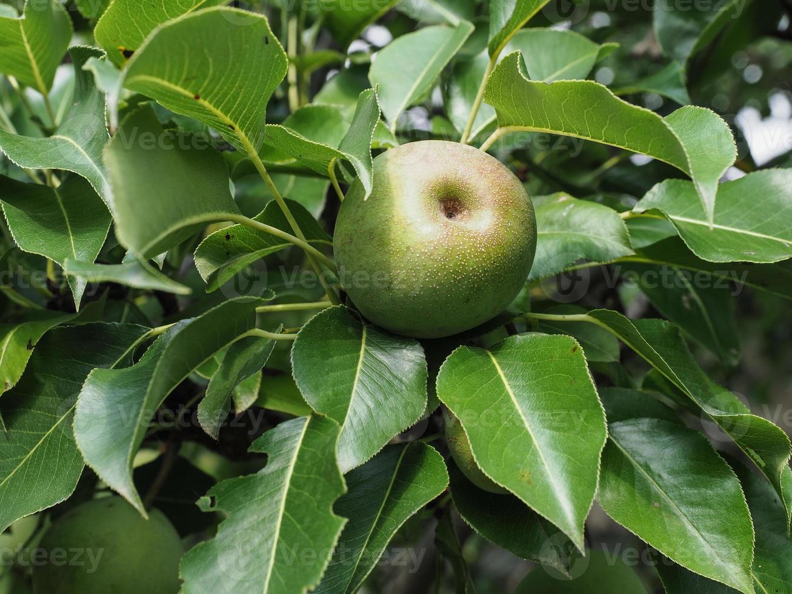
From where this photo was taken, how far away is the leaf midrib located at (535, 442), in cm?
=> 36.2 centimeters
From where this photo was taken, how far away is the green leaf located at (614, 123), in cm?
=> 37.8 centimeters
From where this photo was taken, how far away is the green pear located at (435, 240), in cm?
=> 37.8 centimeters
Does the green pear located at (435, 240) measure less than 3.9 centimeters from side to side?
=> No
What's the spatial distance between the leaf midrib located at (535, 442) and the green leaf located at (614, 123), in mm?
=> 115 millimeters
